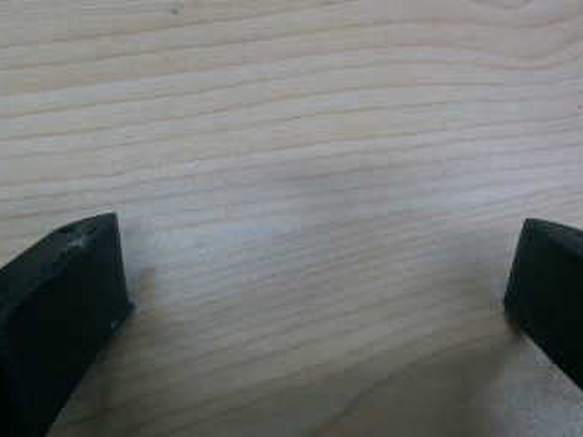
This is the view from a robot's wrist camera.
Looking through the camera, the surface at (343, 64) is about 0.139 m away.
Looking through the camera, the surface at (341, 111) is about 0.131 m away.
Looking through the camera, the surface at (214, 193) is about 0.117 m away.
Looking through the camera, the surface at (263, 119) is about 0.129 m away.
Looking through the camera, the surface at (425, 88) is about 0.135 m away.
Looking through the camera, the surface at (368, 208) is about 0.117 m away.
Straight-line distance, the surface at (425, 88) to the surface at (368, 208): 0.051 m.
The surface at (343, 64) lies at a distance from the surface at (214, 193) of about 0.066 m.
